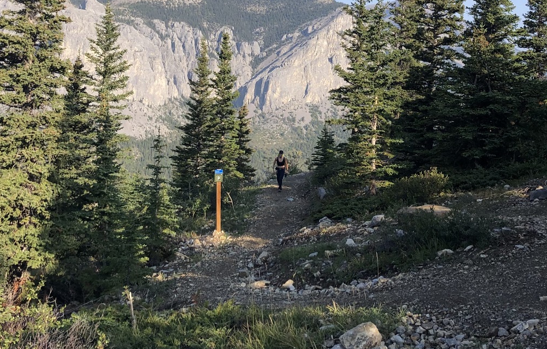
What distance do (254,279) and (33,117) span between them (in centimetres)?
773

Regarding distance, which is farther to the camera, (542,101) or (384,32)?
(384,32)

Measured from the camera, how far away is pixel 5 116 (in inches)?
438

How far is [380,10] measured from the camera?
18787 millimetres

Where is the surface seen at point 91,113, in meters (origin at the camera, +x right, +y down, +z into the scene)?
(-9.55, -3.21, 20.93)

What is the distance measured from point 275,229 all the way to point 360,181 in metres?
3.85

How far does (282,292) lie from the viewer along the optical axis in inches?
324

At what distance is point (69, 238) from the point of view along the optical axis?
33.0 ft

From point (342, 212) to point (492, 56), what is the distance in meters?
8.01

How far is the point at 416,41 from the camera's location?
802 inches

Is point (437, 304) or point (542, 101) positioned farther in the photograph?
point (542, 101)

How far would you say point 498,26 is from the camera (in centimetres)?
1583

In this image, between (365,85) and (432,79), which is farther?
(432,79)

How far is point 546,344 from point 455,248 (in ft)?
13.5

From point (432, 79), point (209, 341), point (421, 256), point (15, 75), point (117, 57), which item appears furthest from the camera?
point (117, 57)

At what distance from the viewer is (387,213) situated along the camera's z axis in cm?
1197

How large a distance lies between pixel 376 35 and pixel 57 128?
1238cm

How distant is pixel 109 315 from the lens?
22.8ft

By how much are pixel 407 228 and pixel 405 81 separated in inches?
510

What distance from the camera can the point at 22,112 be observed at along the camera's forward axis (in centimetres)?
1155

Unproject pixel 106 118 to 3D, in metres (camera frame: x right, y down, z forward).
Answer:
(-8.89, -2.99, 21.17)

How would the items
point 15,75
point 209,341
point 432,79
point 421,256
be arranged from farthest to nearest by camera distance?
point 432,79, point 15,75, point 421,256, point 209,341

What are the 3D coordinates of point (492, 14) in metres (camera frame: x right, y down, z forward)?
(9.04, -6.60, 15.75)
